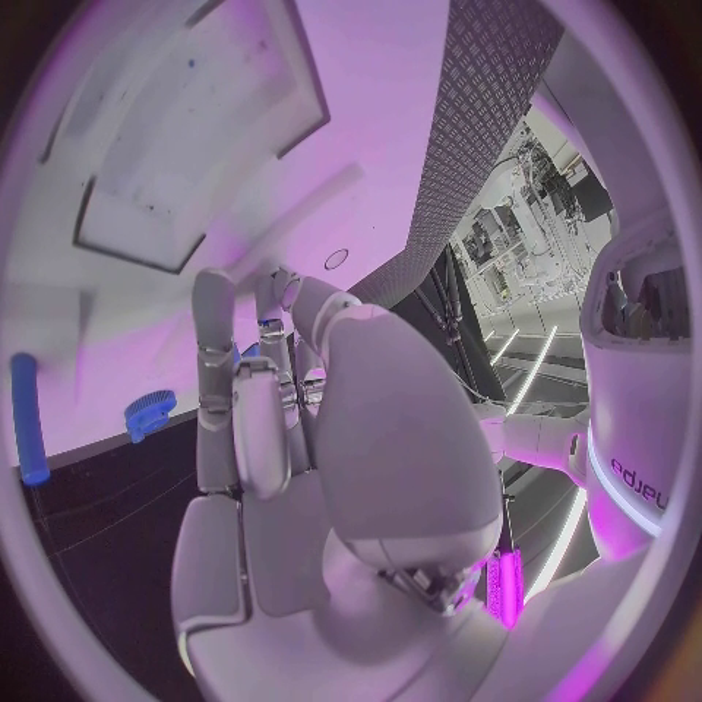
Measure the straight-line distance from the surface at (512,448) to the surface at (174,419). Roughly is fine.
27in
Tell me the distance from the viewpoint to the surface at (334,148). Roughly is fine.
3in
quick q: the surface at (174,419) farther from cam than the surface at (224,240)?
yes
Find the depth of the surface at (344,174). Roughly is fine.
3in
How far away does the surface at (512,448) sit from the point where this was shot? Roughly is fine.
13in
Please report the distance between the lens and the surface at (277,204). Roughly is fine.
3in
